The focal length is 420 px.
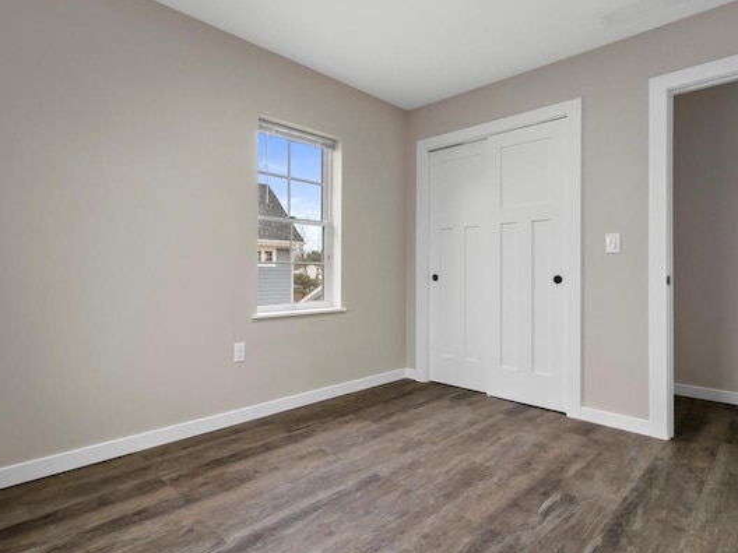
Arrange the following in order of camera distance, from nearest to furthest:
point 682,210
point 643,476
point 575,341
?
point 643,476 → point 575,341 → point 682,210

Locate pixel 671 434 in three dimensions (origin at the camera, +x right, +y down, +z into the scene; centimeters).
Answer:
(183, 96, 249)

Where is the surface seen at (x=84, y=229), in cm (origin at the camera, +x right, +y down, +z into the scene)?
(-146, -24, 220)

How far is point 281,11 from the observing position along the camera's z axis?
247cm

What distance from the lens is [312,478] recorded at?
6.75 feet

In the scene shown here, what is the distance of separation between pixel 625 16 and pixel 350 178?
2.10m

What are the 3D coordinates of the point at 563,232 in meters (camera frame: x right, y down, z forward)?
(1.38, -0.31, 2.94)

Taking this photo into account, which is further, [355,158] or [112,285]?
[355,158]

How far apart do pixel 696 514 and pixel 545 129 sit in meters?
2.47

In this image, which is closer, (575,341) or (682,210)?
(575,341)

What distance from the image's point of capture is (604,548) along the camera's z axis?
59.3 inches

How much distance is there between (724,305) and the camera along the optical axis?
10.6 feet

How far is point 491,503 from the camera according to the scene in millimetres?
1810

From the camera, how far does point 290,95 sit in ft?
10.0

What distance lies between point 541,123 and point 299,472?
2829mm

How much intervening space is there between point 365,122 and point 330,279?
4.55 ft

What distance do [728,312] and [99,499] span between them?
4.28 meters

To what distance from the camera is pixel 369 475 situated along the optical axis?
2.08 m

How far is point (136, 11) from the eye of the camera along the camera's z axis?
235 centimetres

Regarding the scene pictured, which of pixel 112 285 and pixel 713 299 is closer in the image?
pixel 112 285

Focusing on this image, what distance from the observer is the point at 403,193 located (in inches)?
156

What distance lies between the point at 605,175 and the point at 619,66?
70cm

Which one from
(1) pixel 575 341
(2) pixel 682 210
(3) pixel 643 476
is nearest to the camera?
(3) pixel 643 476
